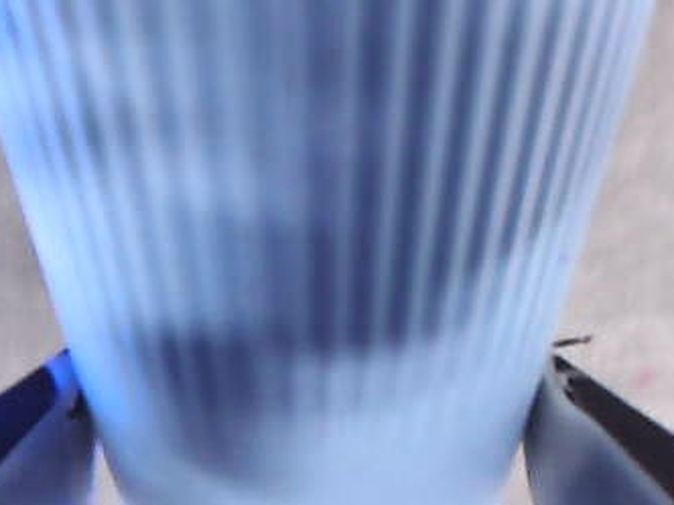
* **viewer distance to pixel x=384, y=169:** 76 mm
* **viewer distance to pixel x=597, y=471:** 106 mm
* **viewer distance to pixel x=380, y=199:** 78 mm
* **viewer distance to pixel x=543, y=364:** 116 mm
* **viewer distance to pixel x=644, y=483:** 96 mm
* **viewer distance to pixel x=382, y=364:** 91 mm
